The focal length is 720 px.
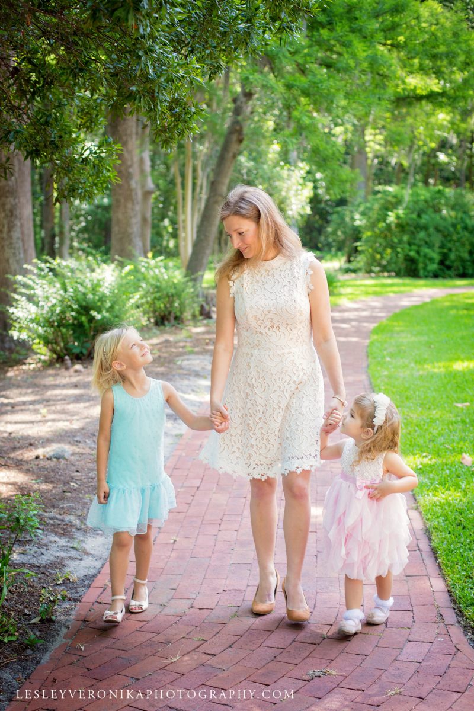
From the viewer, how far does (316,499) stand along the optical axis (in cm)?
518

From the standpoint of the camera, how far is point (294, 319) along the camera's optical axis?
3484mm

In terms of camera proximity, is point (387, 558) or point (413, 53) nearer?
point (387, 558)

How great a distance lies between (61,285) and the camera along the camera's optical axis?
1011cm

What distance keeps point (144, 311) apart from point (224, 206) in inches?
389

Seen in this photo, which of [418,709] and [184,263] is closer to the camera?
[418,709]

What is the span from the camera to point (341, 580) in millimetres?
3930

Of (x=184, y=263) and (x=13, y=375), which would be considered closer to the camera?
(x=13, y=375)

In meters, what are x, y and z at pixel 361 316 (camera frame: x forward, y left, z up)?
(15.62, -2.71, 0.86)

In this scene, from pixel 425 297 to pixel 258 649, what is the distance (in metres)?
16.7

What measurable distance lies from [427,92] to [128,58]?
1287cm

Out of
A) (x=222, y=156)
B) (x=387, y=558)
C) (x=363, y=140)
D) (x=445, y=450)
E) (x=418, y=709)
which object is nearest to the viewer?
(x=418, y=709)

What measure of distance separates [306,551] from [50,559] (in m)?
1.53

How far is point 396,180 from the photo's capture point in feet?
123

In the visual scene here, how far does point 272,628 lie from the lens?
3.41 meters

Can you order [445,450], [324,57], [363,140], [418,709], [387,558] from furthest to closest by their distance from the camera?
1. [363,140]
2. [324,57]
3. [445,450]
4. [387,558]
5. [418,709]

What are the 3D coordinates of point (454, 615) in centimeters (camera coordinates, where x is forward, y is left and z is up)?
(342, -104, -124)

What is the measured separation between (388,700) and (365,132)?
82.6 feet

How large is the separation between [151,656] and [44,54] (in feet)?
10.3

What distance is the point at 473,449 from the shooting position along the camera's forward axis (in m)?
5.98

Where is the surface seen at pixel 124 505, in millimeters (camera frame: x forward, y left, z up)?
(3447, 544, -721)

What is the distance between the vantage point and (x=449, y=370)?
9484 mm

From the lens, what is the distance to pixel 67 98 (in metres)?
4.18
